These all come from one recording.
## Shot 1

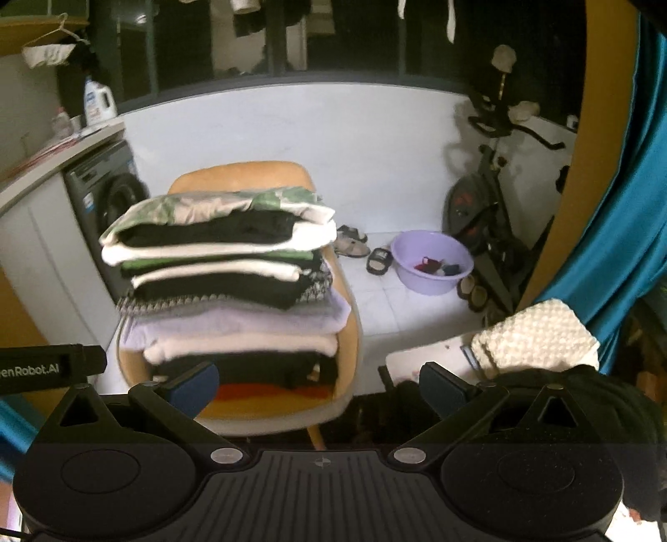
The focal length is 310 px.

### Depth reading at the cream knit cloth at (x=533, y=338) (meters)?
0.60

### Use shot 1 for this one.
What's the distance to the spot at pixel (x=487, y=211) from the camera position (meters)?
1.45

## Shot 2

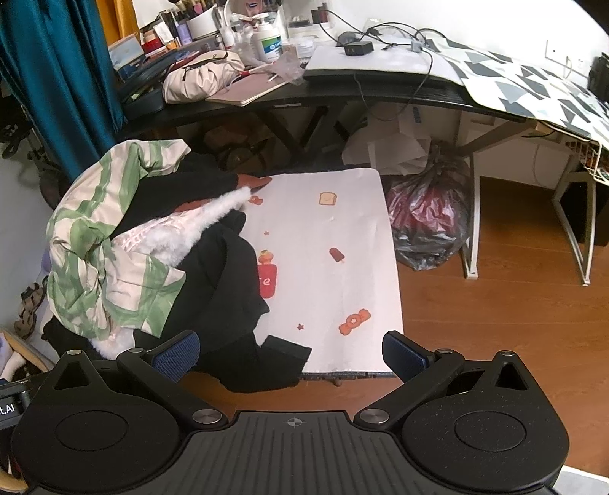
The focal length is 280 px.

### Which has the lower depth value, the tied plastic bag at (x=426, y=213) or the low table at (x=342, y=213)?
low table

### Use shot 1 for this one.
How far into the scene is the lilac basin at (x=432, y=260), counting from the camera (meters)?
1.74

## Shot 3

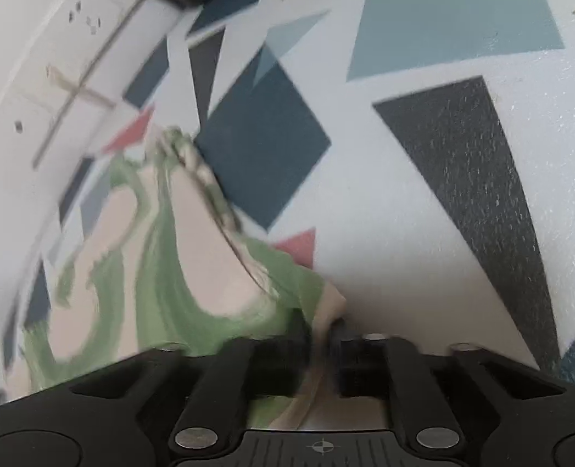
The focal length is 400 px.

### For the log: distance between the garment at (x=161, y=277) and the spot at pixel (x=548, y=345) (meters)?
0.20

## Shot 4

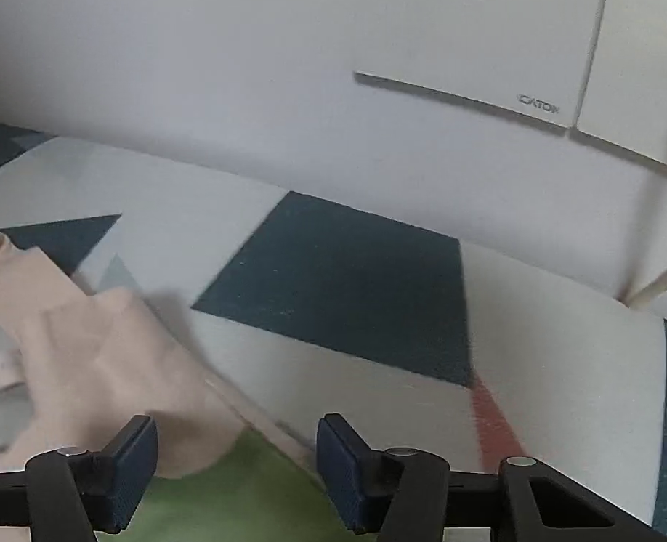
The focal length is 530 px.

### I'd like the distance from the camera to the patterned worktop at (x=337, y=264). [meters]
0.20

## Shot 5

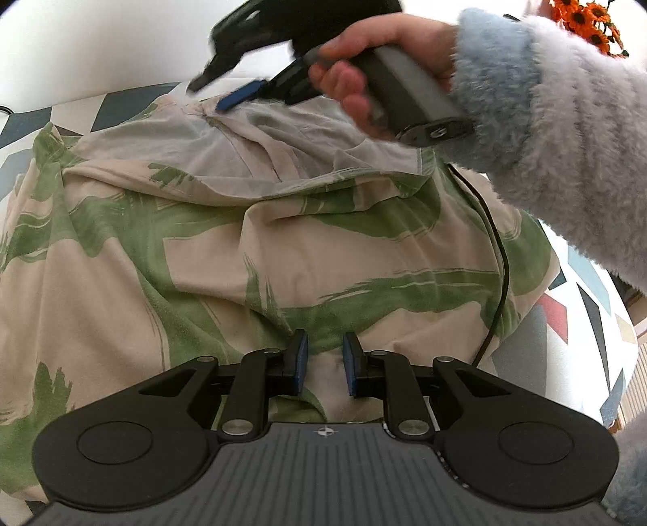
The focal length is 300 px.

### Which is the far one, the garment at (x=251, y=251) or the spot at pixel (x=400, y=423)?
garment at (x=251, y=251)

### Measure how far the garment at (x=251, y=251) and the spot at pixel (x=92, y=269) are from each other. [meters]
0.09

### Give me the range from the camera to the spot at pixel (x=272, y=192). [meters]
0.18

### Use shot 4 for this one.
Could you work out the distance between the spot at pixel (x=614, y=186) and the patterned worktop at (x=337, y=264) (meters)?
0.11

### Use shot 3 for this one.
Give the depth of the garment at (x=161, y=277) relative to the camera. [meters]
0.23

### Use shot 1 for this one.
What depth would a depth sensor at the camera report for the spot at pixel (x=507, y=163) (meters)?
1.43

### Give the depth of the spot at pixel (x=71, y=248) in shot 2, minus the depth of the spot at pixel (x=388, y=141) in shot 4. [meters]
0.19

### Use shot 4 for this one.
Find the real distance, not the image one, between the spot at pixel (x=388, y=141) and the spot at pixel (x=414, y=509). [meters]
0.15

